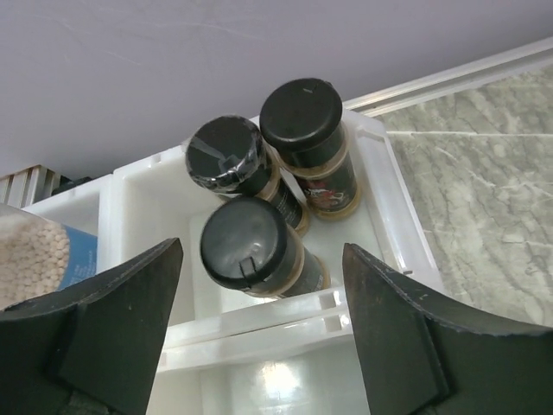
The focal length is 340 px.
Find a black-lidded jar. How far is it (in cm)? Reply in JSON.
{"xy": [252, 254], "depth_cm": 14.0}
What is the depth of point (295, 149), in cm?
15.7
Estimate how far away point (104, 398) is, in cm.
8.5
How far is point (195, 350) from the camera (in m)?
0.17
